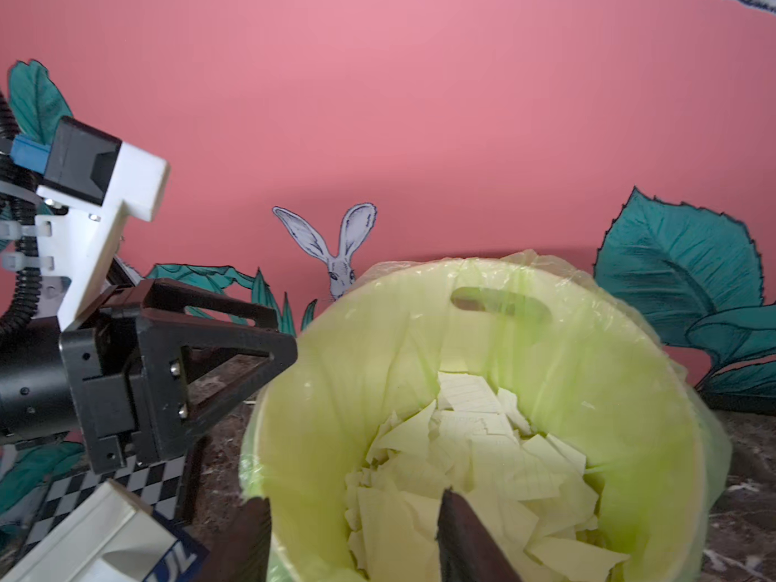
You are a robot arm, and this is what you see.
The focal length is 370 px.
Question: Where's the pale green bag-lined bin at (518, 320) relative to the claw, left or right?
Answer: right

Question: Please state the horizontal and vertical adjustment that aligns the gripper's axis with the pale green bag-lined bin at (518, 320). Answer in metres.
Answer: right: 0.148 / down: 0.076

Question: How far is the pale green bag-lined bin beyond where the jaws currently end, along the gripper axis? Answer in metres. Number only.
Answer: 0.226

